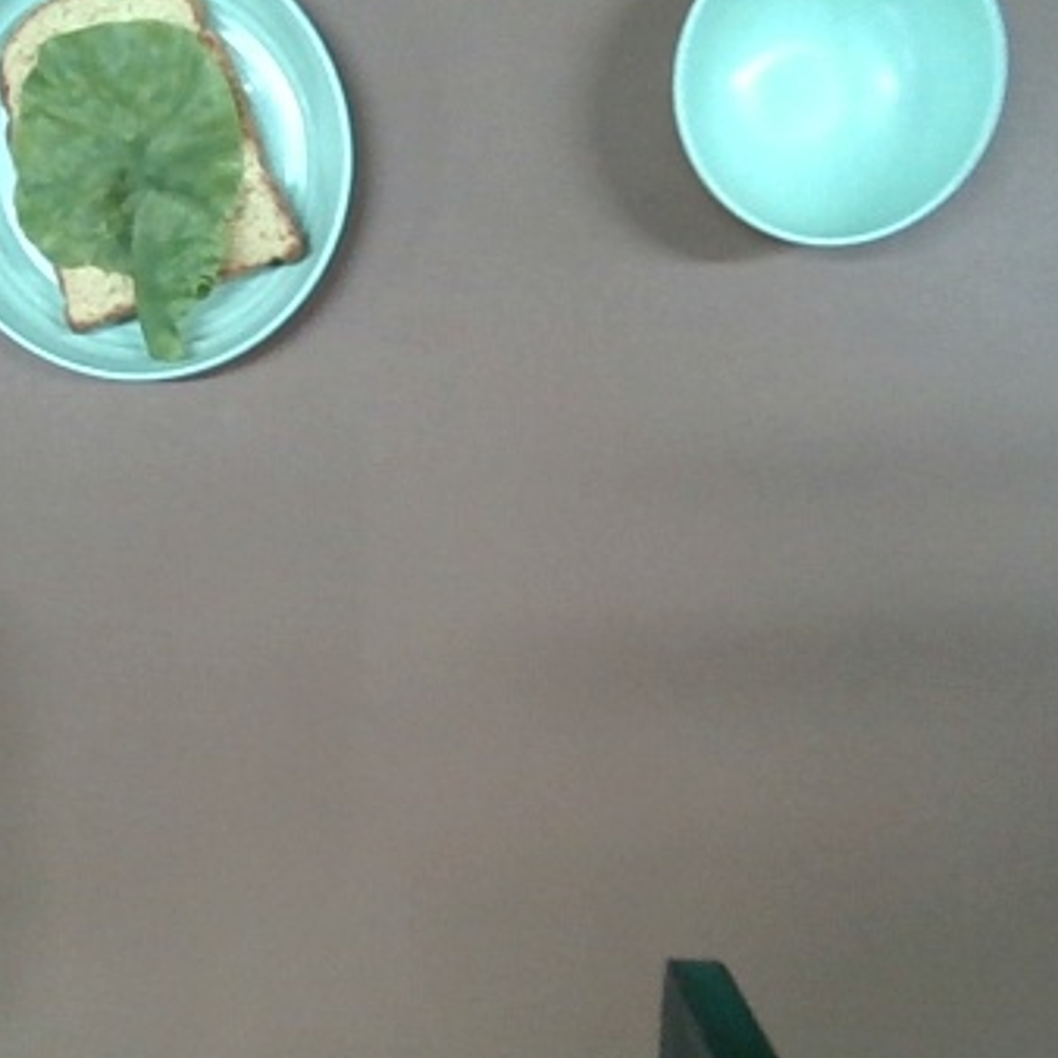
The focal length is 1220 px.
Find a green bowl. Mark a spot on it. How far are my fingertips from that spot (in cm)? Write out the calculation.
Where the fingertips would meet: at (306, 1026), depth ≈ 16.4 cm
Green bowl: at (843, 45), depth ≈ 53.3 cm
Ahead = object depth - fingertip depth = 53.3 - 16.4 = 36.9 cm
Right of the fingertips ≈ 21.4 cm
Down from the fingertips ≈ -29.3 cm
Straight-line distance = sqrt(ahead^2 + right^2 + down^2) = sqrt(36.9^2 + 21.4^2 + (-29.3)^2) = 51.7 cm
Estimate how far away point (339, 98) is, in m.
0.534
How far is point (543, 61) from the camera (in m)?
0.551
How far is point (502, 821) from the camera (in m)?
0.626
